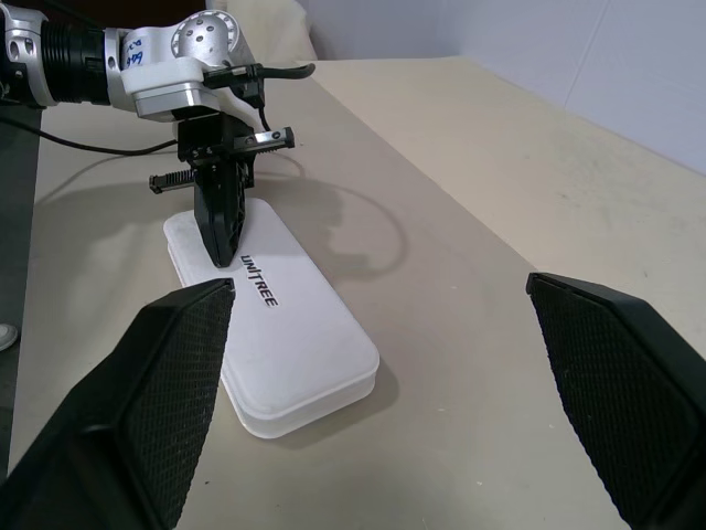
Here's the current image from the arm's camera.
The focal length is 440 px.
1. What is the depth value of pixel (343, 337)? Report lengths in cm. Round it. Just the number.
29
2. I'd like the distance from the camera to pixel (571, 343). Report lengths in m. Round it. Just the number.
0.08
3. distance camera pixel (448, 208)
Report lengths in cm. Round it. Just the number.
48
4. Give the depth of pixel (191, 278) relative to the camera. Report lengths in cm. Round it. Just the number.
31
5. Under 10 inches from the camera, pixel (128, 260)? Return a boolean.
false
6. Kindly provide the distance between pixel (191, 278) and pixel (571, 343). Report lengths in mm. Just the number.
273
